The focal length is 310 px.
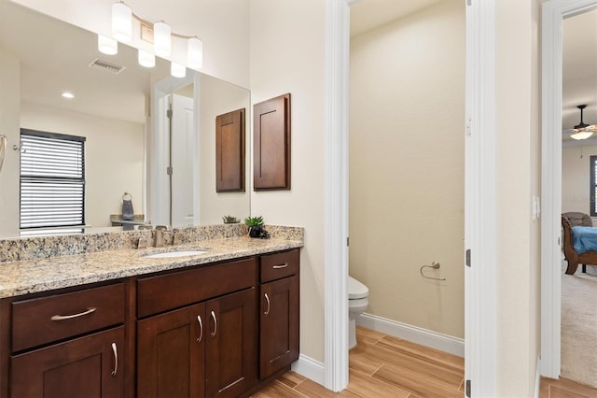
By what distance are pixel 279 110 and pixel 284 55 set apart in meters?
0.40

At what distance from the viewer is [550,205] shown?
2.12 metres

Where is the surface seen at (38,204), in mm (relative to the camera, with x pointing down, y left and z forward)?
(26, 1305, 1547)

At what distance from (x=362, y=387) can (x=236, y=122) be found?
2.07m

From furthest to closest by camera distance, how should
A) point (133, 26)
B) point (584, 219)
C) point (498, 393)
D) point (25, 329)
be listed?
point (584, 219), point (133, 26), point (498, 393), point (25, 329)

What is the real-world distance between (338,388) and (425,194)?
1595 millimetres

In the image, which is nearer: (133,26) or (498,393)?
(498,393)

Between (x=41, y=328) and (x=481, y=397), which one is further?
(x=481, y=397)

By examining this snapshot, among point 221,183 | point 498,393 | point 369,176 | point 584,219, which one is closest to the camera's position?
point 498,393

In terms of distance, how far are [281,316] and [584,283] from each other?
5127 millimetres

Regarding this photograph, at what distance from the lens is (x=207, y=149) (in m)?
2.31

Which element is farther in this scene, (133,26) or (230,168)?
(230,168)

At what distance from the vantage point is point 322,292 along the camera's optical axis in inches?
79.8

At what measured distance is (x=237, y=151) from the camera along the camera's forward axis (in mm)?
2432

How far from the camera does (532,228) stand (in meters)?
1.48

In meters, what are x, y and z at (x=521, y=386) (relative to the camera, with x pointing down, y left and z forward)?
(0.83, -1.00, 1.37)

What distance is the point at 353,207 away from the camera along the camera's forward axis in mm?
3064

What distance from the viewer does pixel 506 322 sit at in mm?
1411

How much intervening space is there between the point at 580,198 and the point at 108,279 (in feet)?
32.9

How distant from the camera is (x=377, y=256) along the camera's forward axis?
287 centimetres

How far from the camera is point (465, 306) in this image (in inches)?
59.2

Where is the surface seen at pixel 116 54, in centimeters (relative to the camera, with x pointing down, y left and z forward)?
(-82, 104, 176)

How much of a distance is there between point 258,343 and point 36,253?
1.24 m
